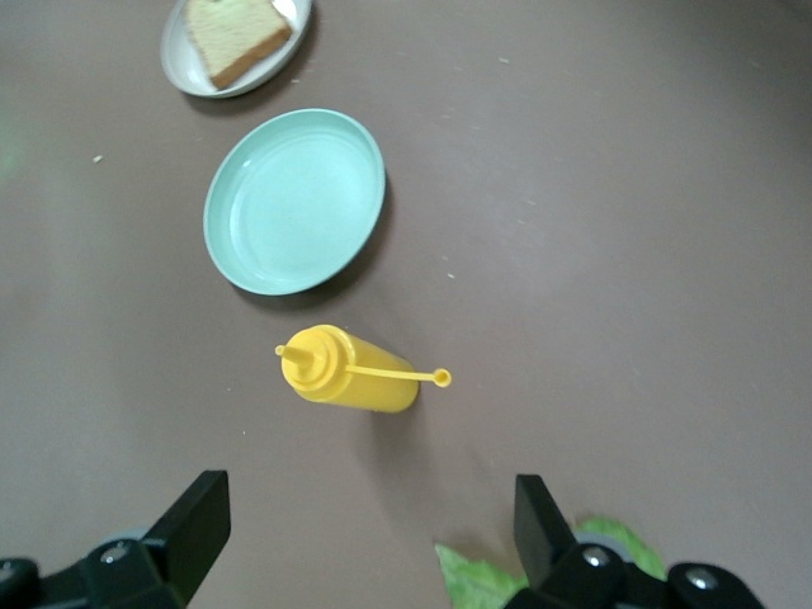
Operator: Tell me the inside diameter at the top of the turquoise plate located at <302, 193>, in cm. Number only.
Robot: 18.8
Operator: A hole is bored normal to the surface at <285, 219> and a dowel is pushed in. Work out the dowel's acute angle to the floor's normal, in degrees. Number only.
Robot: 1
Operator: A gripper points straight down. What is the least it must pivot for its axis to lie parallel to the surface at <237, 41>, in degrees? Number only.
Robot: 87
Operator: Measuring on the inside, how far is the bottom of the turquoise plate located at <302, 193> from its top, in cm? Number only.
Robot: 2.0
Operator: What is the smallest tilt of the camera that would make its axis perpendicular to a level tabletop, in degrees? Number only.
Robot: 23
